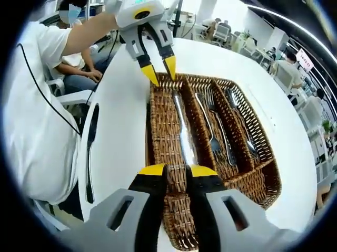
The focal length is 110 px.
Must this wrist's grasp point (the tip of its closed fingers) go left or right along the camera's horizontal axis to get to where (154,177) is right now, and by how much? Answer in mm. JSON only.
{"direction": "left", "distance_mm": 28}

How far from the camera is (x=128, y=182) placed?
155 millimetres

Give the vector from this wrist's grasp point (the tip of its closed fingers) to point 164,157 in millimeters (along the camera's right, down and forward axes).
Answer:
(-29, 14, 60)

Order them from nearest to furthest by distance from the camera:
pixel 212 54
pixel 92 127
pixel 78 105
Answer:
pixel 92 127
pixel 78 105
pixel 212 54

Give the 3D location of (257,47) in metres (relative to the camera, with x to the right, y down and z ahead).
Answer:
(2.348, -2.019, 2.003)

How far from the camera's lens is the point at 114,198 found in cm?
5.2

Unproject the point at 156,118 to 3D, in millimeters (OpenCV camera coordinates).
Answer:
(-36, 0, 228)

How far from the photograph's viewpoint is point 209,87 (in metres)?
0.299

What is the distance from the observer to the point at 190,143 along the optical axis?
8.20 inches

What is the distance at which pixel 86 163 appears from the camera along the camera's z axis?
15.0cm

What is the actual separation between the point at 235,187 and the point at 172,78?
0.248 m

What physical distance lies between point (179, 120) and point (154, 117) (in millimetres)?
72

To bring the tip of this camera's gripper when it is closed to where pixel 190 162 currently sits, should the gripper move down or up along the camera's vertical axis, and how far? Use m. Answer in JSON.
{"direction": "down", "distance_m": 0.024}

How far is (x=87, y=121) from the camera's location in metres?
0.197

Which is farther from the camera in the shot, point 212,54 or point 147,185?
point 212,54

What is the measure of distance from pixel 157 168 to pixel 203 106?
20.9 centimetres

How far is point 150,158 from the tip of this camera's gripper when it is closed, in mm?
79

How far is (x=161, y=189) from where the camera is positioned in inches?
2.77

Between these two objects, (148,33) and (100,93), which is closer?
(148,33)

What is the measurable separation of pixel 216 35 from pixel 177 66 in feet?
12.380

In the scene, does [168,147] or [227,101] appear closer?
[168,147]

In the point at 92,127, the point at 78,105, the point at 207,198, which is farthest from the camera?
the point at 78,105

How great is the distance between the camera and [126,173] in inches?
6.42

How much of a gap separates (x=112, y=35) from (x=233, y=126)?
3629 mm

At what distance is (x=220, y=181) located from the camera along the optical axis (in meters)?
0.074

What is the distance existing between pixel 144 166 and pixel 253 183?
0.774ft

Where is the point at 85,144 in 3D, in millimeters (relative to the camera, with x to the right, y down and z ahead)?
(-179, 54, 169)
